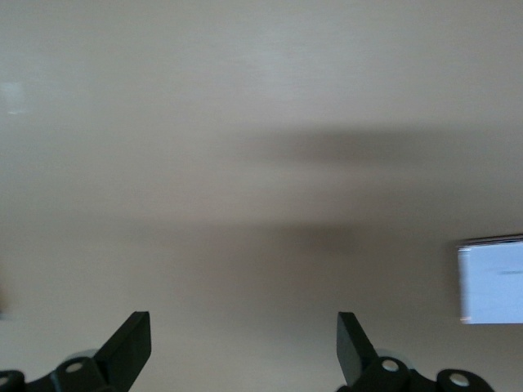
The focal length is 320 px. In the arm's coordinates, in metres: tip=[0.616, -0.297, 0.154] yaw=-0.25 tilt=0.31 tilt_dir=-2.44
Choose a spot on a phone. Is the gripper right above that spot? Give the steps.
Phone: at (491, 261)
Spot straight below the gripper: (282, 208)
Error right in the picture ≈ 0.190 m
Error up in the picture ≈ -0.038 m
Picture right, in the arm's axes = (cos(yaw), sin(yaw)) = (cos(-0.25), sin(-0.25)) = (0.969, -0.247)
Picture up, in the arm's axes = (-sin(yaw), cos(yaw)) = (0.247, 0.969)
Move = error right * picture right + error up * picture up = 0.190 * (0.969, -0.247) + (-0.038) * (0.247, 0.969) = (0.175, -0.084) m
Target = tip + move = (0.616, -0.297) + (0.175, -0.084) = (0.791, -0.381) m
Length of the move = sqrt(0.175^2 + (-0.084)^2) = 0.194 m
Lined up (within 0.02 m)? 0.194 >= 0.02, so no
